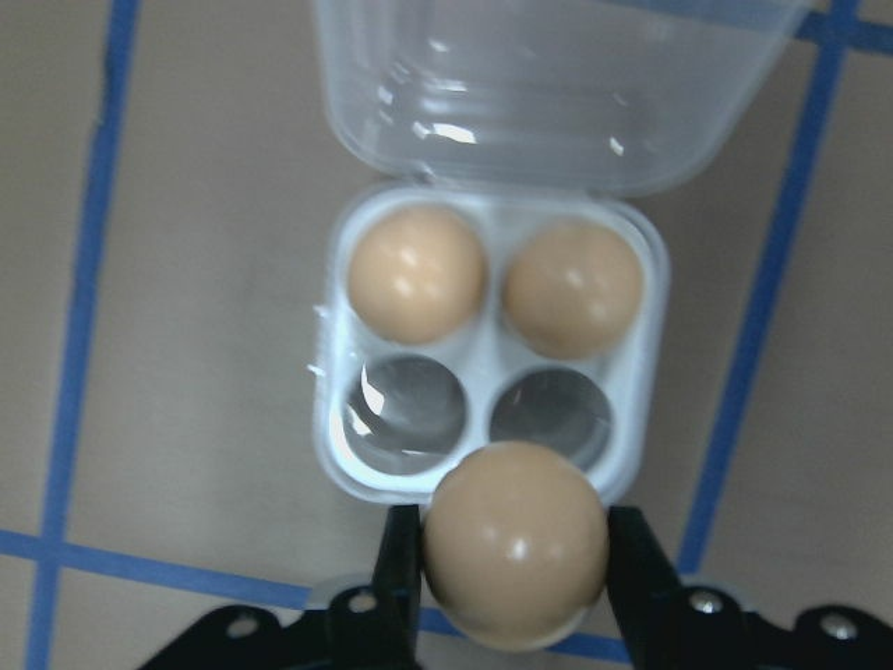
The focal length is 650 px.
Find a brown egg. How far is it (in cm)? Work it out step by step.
Pixel: (416, 275)
Edge pixels: (360, 316), (474, 234)
Size in pixels = sqrt((474 - 360)^2 + (316 - 234)^2) = 140 px
True size: about 4.0 cm
Distance = focal length * true size / size in pixels = 650 * 4.0 / 140 = 18.6 cm
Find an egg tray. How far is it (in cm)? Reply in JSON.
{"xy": [472, 390], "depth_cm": 20.8}
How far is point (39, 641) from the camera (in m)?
0.253
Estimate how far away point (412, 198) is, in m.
0.203
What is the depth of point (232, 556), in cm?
24.6
